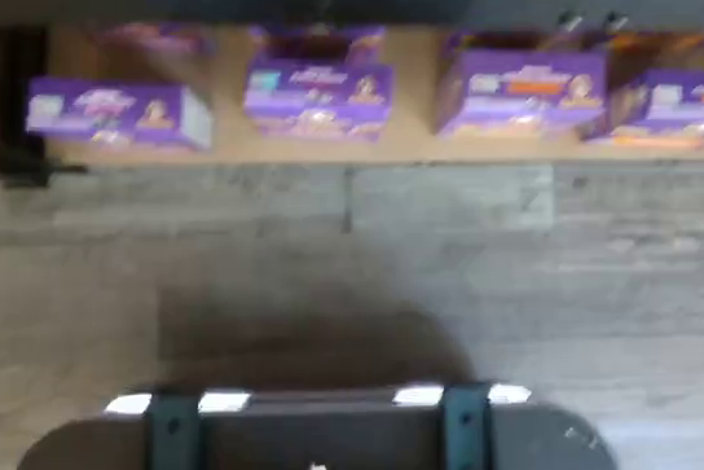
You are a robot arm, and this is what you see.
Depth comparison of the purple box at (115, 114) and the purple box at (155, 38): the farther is the purple box at (155, 38).
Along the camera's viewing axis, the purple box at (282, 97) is seventy-five centimetres out.
